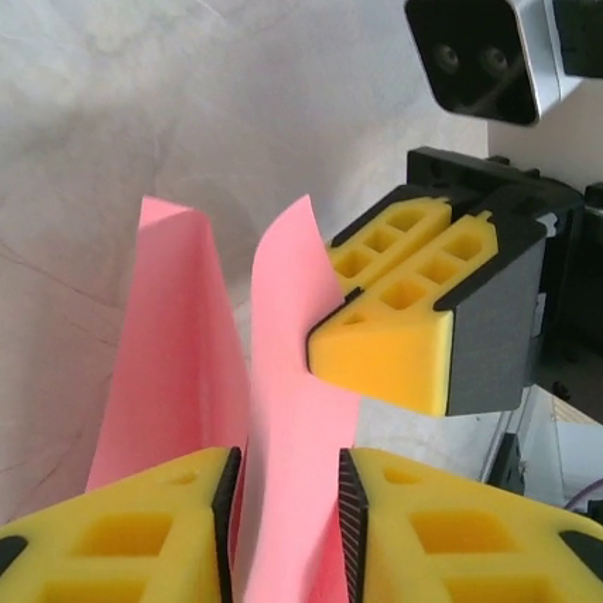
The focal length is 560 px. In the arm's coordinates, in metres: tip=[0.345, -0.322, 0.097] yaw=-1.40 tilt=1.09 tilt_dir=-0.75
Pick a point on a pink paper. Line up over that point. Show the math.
Pink paper: pixel (301, 418)
Where the gripper would land: (27, 432)
Gap right in the picture ≈ 0.057 m
Gap up in the picture ≈ -0.002 m
Picture right, in the arm's axes = (cos(yaw), sin(yaw)) = (cos(-1.40), sin(-1.40)) = (0.170, -0.985)
Picture up, in the arm's axes = (-sin(yaw), cos(yaw)) = (0.985, 0.170)
Move = gap right × picture right + gap up × picture up = 0.057 × (0.170, -0.985) + (-0.002) × (0.985, 0.170) = (0.008, -0.056) m
New position = tip + move = (0.345, -0.322) + (0.008, -0.056) = (0.353, -0.378) m
Distance to move = √(0.008² + (-0.056)²) = 0.057 m
Lined up already (within 0.02 m)? 0.057 ≥ 0.02, so no
